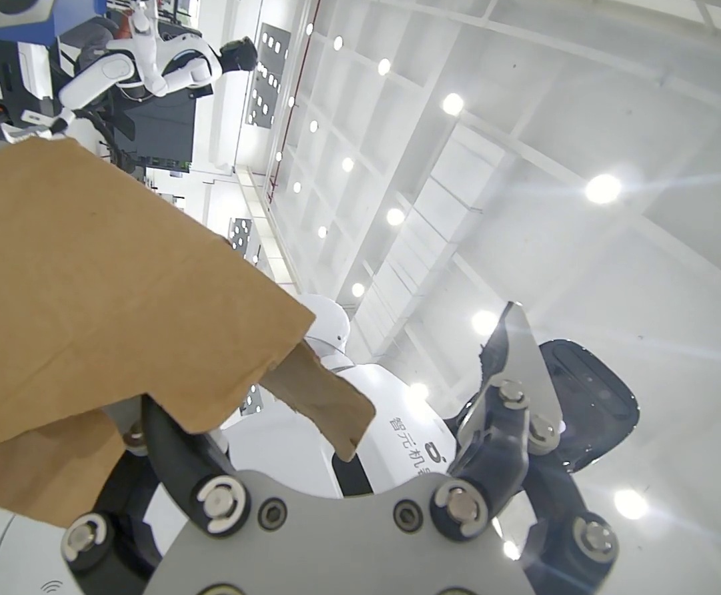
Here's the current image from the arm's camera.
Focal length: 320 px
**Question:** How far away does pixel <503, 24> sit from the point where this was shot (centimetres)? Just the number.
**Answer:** 441.8

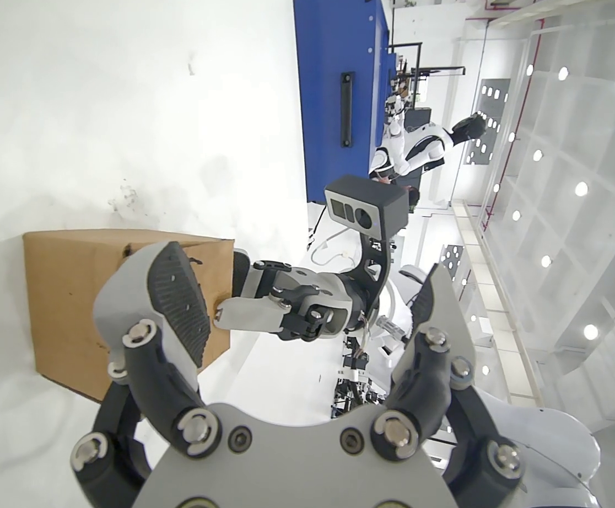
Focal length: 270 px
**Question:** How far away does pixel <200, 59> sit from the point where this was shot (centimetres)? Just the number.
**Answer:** 23.7

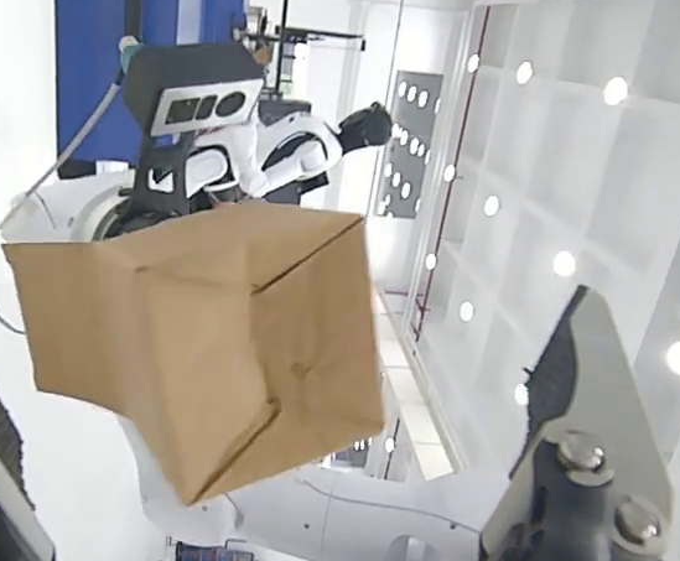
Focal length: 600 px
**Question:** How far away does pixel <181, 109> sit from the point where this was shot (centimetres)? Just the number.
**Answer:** 27.9

